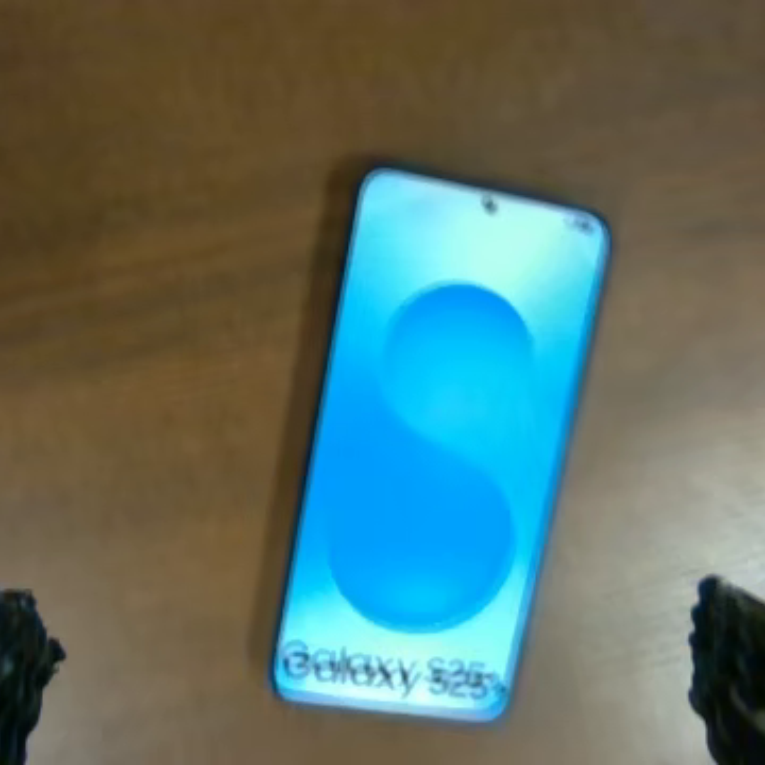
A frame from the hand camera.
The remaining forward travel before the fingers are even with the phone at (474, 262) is 0.124 meters.
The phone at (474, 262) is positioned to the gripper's right.
